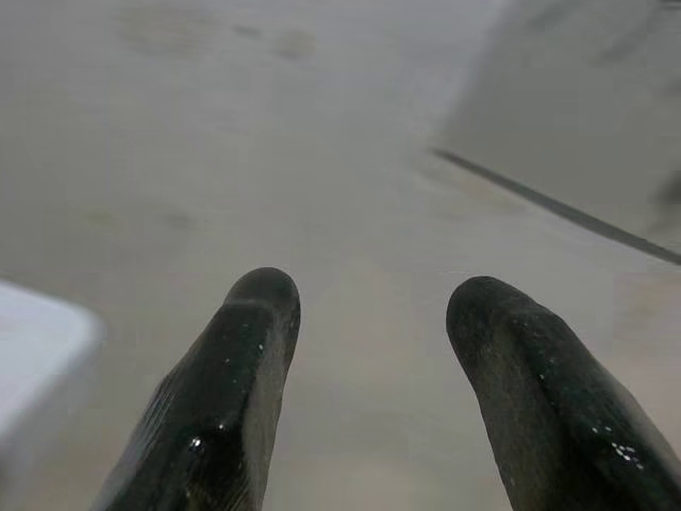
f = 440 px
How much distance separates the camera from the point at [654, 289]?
422 mm
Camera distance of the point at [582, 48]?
329 mm
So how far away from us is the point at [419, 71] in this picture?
339 mm
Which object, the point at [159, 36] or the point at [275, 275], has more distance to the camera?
the point at [159, 36]
